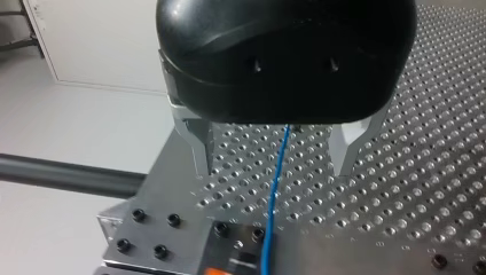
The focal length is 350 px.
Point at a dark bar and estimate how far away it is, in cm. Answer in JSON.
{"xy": [63, 174], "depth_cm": 37.4}
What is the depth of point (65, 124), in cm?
149.6
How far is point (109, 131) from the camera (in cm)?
147.3
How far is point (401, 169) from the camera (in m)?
0.353
